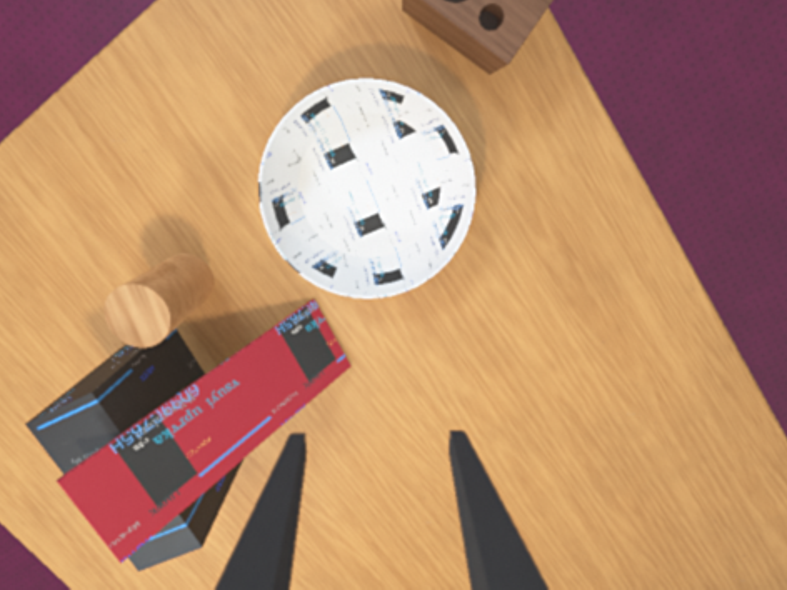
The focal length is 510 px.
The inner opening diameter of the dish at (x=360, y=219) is 0.138 metres.
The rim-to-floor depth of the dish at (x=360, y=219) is 0.042 metres.
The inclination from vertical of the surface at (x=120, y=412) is 0°.
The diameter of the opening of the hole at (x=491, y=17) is 0.014 metres.
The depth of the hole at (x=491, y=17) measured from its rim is 0.021 metres.
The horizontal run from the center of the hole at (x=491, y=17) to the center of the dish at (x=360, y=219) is 0.122 metres.
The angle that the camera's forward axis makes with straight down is 18°.
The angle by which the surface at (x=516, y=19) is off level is 0°.
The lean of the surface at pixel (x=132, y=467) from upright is 44°.
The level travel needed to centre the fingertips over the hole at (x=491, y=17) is 0.139 metres.
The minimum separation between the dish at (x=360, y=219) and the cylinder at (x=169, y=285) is 0.071 metres.
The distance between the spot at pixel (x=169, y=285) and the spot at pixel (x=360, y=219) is 0.142 metres.
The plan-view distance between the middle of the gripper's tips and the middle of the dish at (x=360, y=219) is 0.034 metres.
